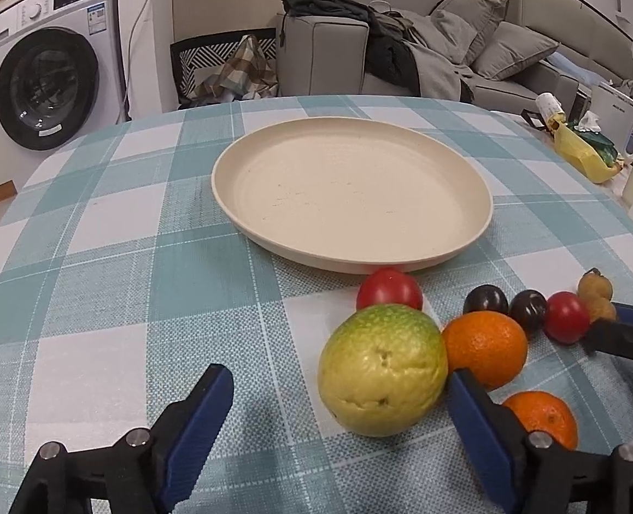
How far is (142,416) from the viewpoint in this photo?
0.476 ft

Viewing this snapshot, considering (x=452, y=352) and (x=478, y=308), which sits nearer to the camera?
(x=452, y=352)

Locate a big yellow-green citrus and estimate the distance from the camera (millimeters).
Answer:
(382,370), 119 millimeters

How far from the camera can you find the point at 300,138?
1.135ft

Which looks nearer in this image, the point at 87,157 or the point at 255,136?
the point at 255,136

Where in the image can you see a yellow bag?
(584, 153)

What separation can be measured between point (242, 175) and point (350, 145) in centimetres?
12.8

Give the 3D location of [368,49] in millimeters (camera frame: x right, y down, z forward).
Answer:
(212, -924, 1271)

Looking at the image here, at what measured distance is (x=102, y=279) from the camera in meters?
0.213

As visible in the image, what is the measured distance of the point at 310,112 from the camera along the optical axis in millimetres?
450

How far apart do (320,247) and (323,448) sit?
0.138m

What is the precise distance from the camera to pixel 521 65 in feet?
4.708

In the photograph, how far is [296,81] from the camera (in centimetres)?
148.2

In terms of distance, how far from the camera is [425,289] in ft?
0.715

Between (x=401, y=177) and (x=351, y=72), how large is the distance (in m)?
1.202

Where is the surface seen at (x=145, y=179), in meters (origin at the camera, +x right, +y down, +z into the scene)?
(-0.180, -0.084, 0.316)

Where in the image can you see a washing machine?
(48, 77)

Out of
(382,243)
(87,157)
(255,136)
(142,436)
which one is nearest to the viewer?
(142,436)

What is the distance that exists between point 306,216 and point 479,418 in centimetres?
20.8

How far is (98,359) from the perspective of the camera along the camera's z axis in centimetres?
16.6

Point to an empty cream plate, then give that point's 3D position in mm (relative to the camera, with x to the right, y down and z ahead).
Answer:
[351, 194], at (30, -54, 289)
